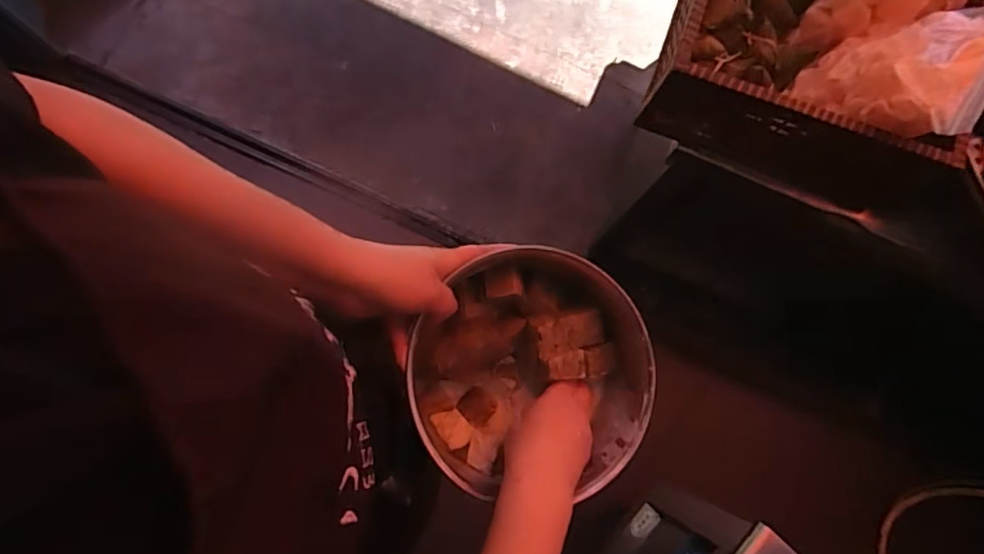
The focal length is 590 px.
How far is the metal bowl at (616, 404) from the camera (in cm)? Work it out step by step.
Opposite edges: (490, 251), (490, 502)
Real size ≈ 22.7 cm
Apparent size = 502 − 251 = 251 px
Depth = focal length × real size / apparent size = 590 × 22.7 / 251 = 53.4 cm
